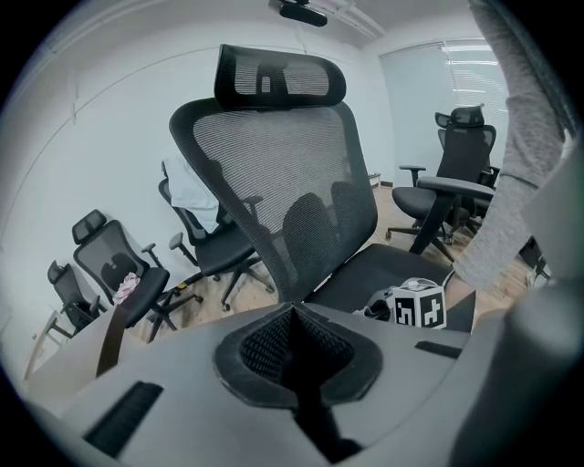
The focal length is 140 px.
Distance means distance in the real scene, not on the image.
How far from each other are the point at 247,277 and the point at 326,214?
103.3cm

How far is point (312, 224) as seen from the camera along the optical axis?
0.32 m

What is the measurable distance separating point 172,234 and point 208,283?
0.57 metres

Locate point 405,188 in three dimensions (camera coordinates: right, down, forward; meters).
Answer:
(0.936, -0.402, 0.918)

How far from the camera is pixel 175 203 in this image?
0.78m

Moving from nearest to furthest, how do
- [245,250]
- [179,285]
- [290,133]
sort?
[290,133]
[245,250]
[179,285]

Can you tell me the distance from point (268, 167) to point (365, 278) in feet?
1.40

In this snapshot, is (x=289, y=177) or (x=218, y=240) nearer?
(x=289, y=177)

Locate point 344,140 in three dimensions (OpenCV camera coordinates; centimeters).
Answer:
(15.8, -29.3, 35.2)

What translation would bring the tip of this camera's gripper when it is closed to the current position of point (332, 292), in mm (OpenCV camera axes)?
(120, 121, 299)

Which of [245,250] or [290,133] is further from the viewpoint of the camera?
[245,250]

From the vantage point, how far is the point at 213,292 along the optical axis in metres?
1.10

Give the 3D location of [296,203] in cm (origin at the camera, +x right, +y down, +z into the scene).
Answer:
(0.9, -7.2, 29.4)

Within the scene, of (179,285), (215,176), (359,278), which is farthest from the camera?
(179,285)

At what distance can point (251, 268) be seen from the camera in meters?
1.21

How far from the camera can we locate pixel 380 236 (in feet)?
3.81

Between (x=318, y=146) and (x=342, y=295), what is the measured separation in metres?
0.42

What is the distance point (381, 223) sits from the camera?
131.1 centimetres

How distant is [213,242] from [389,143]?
113.90 inches

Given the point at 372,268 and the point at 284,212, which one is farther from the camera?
the point at 372,268

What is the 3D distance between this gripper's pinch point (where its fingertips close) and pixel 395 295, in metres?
0.19

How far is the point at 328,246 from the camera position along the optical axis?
35.7cm

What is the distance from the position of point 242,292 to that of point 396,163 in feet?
9.65

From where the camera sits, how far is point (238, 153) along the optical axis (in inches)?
8.94

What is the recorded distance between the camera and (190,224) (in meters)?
0.90

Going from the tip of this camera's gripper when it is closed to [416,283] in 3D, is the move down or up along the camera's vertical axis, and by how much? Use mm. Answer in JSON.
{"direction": "down", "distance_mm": 31}

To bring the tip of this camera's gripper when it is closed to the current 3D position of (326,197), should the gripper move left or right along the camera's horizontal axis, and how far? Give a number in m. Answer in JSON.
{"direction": "right", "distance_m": 0.078}
